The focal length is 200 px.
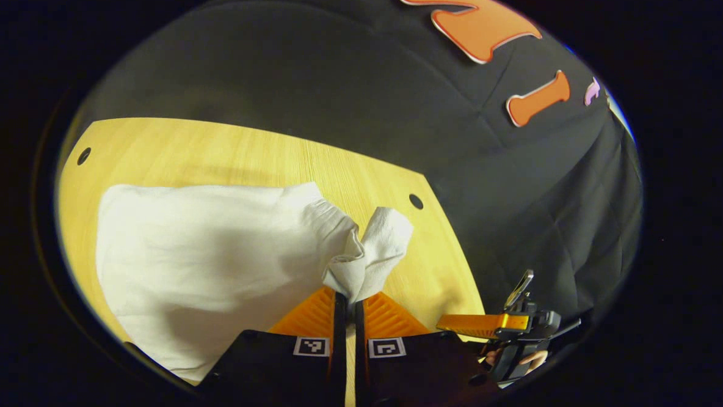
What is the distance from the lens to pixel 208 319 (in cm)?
10.6

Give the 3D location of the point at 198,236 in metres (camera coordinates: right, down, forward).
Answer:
(-0.154, 0.035, 0.136)

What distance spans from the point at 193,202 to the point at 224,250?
6.2 centimetres

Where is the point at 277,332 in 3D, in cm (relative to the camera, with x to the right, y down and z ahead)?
(-3.9, 7.1, 6.9)

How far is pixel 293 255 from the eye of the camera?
19.8cm

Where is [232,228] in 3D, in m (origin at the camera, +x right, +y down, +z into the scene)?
(-0.127, 0.029, 0.162)

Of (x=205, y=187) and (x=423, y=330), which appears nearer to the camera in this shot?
(x=423, y=330)

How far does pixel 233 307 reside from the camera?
0.13 m

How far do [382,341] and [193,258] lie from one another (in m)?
0.18

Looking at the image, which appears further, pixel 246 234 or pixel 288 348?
pixel 246 234

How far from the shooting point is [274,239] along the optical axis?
19.0cm

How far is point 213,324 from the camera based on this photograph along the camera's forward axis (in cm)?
10.6

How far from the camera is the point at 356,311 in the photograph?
96mm

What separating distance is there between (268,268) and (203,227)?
8.4 centimetres

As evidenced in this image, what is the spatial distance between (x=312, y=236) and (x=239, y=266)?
0.297 feet

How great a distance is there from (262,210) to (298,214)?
4.3 cm

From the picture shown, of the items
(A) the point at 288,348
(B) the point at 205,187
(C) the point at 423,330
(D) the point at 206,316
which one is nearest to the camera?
(A) the point at 288,348

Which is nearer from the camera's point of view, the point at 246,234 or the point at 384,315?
the point at 384,315

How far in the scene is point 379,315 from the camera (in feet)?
0.30

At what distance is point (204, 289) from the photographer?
0.12 meters

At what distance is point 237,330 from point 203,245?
0.10 meters

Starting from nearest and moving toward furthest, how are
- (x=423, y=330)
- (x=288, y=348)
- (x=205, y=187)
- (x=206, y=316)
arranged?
(x=288, y=348), (x=423, y=330), (x=206, y=316), (x=205, y=187)

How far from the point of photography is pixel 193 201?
13.8 cm
